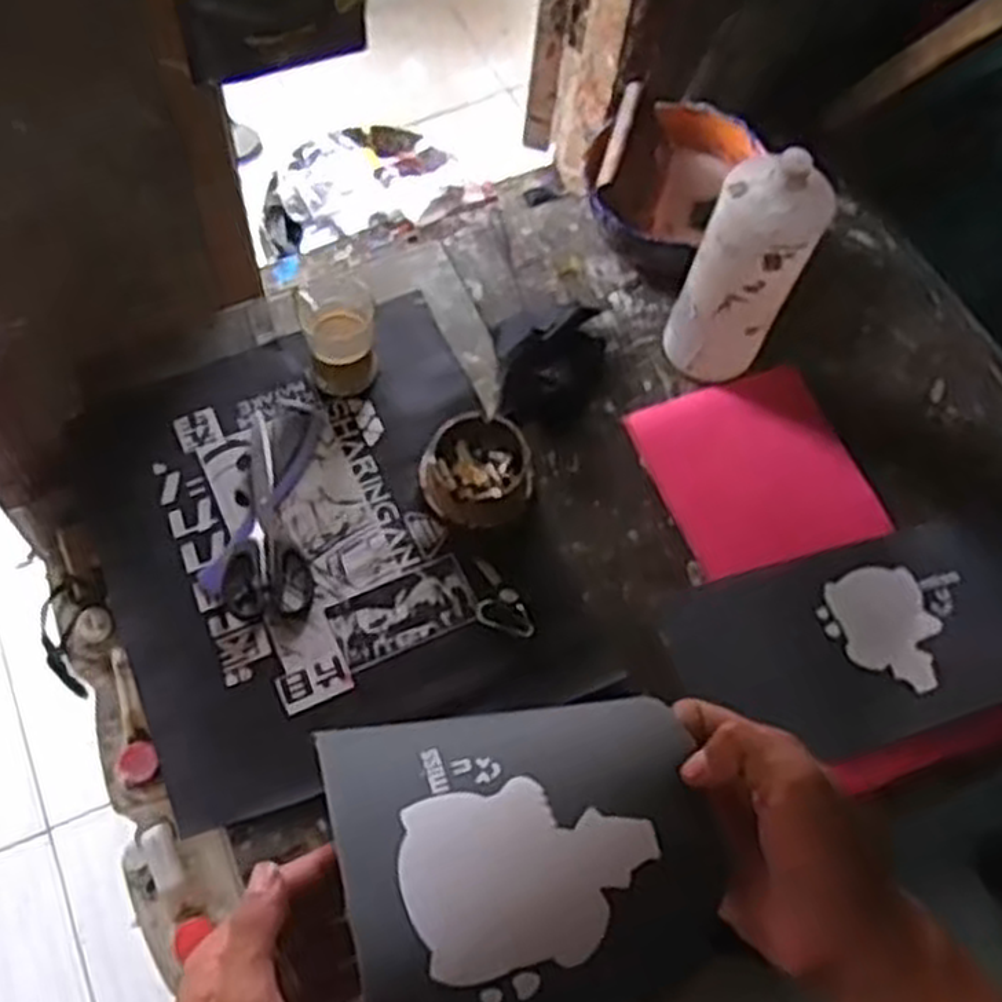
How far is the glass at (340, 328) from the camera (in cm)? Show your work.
Endpoints: (328, 274), (356, 395)
True size ~ 11.3 cm
Size in pixels = sqrt((356 - 328)**2 + (395 - 274)**2) = 124 px
Focal length ~ 1010 px
Depth = focal length * true size / size in pixels = 1010 * 11.3 / 124 = 92.0 cm
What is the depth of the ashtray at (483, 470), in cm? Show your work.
Endpoints: (476, 411), (476, 530)
True size ~ 10.4 cm
Size in pixels = 530 - 411 = 119 px
Depth = focal length * true size / size in pixels = 1010 * 10.4 / 119 = 88.3 cm
